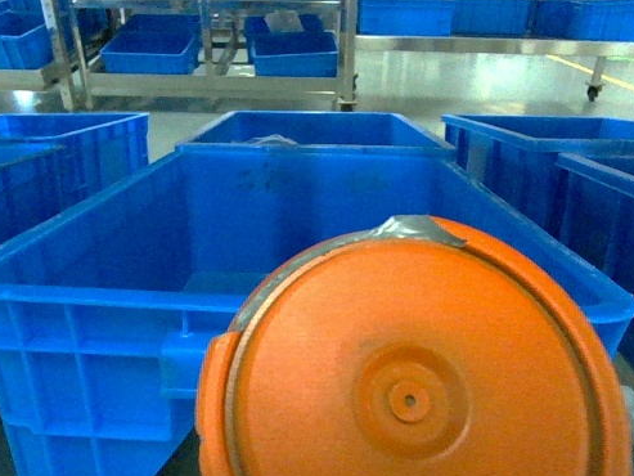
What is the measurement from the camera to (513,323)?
6.5cm

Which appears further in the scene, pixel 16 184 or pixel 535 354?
pixel 16 184

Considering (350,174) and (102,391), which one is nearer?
(102,391)

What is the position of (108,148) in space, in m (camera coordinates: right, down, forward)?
(-0.349, -0.149, 0.866)

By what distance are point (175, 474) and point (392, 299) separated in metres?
0.04

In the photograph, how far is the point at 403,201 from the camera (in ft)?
2.08

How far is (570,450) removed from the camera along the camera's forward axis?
0.06 meters

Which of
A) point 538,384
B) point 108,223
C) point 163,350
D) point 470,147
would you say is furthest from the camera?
point 470,147

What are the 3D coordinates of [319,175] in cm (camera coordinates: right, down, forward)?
(0.3, -7.3, 62.5)

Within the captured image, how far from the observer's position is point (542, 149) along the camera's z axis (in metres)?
0.66

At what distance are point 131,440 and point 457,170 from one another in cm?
42.4

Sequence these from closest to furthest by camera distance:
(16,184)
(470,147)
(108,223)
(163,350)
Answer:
(163,350), (108,223), (16,184), (470,147)

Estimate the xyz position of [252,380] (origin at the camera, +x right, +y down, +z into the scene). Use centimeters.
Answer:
(-0.8, 1.8, 6.5)

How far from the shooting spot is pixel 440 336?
6.4 cm

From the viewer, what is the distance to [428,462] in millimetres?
63

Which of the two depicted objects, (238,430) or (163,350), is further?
(163,350)

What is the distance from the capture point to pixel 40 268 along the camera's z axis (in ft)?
0.98

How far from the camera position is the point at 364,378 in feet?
0.21

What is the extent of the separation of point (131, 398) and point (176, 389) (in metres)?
0.03

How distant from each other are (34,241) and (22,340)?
85 mm

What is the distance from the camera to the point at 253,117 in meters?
1.06

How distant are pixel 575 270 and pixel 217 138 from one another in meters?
0.68

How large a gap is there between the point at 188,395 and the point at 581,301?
202 mm
